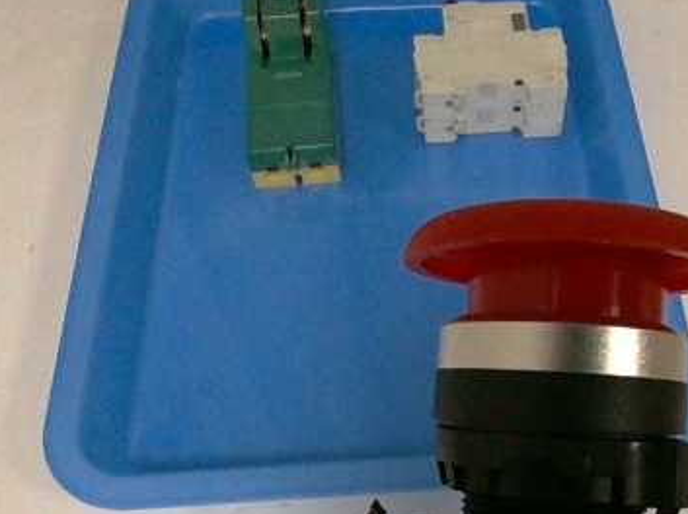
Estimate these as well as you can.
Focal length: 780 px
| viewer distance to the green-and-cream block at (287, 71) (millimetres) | 389 |
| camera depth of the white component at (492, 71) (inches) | 15 |
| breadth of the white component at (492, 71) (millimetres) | 74 |
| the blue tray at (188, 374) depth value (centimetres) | 35 |
